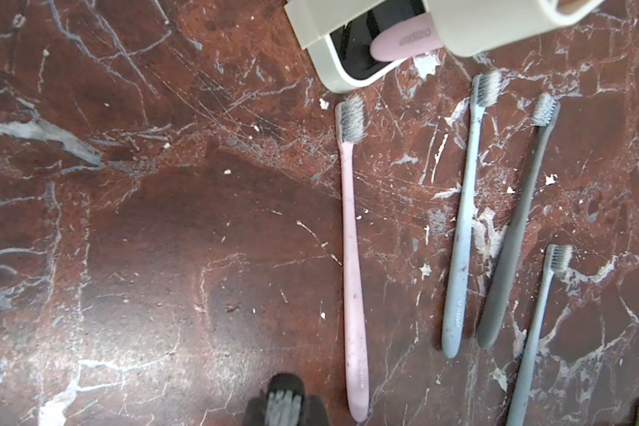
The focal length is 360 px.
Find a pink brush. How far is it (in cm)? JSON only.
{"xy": [405, 40], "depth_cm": 16.9}
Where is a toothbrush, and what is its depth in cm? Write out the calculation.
Position in the image: (544, 114)
Opposite edges: (483, 348), (550, 95)
Size in the image = sqrt((550 - 483)**2 + (348 - 95)**2) = 262 px
Actual size ~ 18.4 cm
Distance from the camera = focal length * actual size / size in the image = 360 * 18.4 / 262 = 25.3 cm
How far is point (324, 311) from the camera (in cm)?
21.5
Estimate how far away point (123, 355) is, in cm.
16.9
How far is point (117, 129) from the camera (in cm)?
15.7
